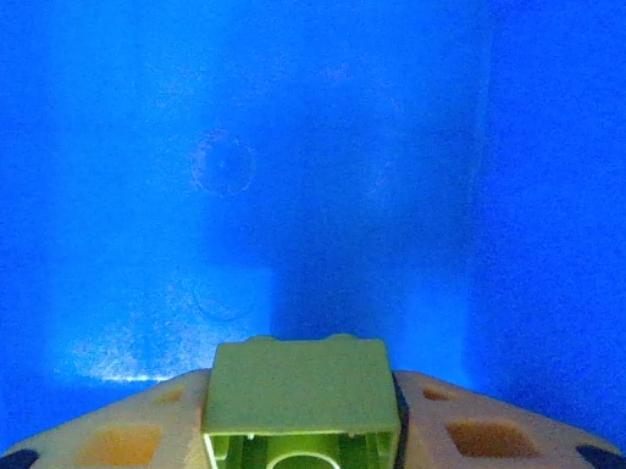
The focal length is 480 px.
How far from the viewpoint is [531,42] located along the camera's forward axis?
0.099 metres

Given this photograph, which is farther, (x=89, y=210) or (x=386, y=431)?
(x=89, y=210)

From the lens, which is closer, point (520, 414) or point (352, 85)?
point (520, 414)

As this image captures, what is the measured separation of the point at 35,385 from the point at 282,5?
11.9cm

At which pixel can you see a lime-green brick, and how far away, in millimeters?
(302,412), 77 millimeters

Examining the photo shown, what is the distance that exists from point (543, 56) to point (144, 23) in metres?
0.089

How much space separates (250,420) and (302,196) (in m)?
0.060

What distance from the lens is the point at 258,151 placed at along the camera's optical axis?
0.388 ft

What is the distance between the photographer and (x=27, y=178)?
0.387 ft

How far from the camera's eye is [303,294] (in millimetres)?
126

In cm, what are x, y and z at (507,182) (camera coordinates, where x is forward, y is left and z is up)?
(10.9, -4.4, 1.2)

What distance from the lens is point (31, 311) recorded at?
0.125 m

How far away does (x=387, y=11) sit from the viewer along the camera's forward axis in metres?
0.112

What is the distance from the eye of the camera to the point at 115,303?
0.125 metres

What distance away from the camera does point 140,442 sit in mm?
71

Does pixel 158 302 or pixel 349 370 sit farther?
pixel 158 302

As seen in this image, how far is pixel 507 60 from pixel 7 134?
121 mm

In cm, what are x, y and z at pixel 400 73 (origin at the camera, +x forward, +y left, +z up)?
(11.5, -2.1, 3.9)
